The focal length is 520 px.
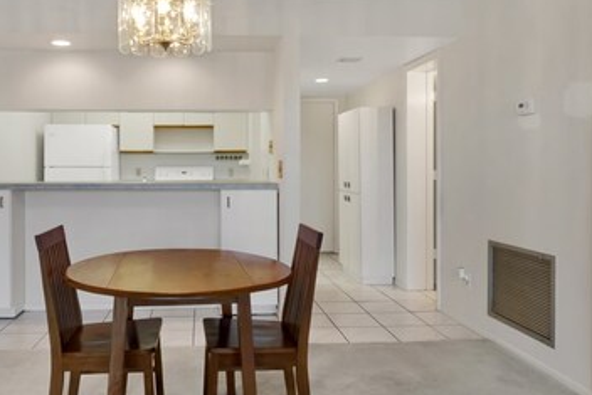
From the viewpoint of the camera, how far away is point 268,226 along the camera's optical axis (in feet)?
13.1

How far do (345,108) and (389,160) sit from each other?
6.08 feet

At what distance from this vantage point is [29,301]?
13.1ft

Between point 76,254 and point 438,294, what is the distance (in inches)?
114

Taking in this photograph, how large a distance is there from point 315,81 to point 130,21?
3.52 meters

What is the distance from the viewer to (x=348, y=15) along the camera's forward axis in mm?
3752

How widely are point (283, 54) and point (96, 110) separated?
65.3 inches

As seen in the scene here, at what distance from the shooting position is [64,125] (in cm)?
550

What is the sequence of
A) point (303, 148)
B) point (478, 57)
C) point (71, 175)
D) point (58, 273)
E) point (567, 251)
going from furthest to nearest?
point (303, 148), point (71, 175), point (478, 57), point (567, 251), point (58, 273)

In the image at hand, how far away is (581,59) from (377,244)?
2.84 metres

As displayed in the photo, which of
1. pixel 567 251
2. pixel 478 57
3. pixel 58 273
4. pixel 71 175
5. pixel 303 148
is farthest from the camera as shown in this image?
pixel 303 148

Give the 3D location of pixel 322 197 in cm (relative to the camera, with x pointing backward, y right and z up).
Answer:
(-702, 31, 2)

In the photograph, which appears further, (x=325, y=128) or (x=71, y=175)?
(x=325, y=128)

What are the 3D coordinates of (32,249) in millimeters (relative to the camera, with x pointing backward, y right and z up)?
(-3997, -2104, -414)

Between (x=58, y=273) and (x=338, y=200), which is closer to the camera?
(x=58, y=273)

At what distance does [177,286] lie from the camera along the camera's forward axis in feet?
6.29

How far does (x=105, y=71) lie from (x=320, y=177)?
3.50 meters

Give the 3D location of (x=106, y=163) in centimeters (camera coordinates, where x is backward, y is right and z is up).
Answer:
(-559, -210, 38)

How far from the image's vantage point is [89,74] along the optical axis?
4.11 metres

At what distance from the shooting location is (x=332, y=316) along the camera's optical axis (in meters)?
4.15

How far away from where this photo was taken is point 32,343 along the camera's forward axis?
3300mm

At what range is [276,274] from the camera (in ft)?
7.06

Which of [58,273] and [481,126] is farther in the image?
[481,126]
